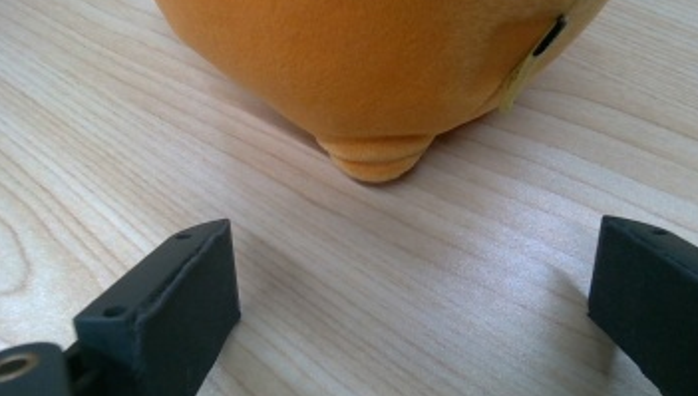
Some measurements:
Q1. Taking the toy at (374,50) as the closer one, how much farther is the spot at pixel (601,124) (m)? Roughly is fine.
A1. 0.05 m.

Q2. Find the real distance, not the image one, between the toy at (374,50) and the spot at pixel (541,10). In m, please. Roughly is fine.
A2. 0.03 m.

Q3. Guess how far the spot at pixel (482,108) is from the lens. In m, please. Roughly is fine.
A3. 0.10 m.

